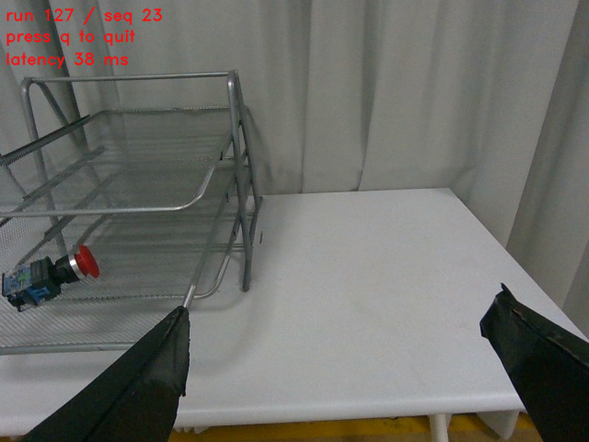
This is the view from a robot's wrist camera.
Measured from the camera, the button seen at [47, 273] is thirty-seven centimetres away.
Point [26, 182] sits forty-six centimetres from the camera.
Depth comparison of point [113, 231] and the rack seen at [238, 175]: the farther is point [113, 231].
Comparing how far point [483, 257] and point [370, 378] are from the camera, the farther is point [483, 257].
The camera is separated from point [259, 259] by fifty-seven centimetres.
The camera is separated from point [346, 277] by fifty-three centimetres.
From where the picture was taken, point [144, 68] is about sixty centimetres away.
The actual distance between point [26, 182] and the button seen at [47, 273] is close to sixteen centimetres.
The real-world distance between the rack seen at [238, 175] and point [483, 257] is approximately thirty-nine centimetres.
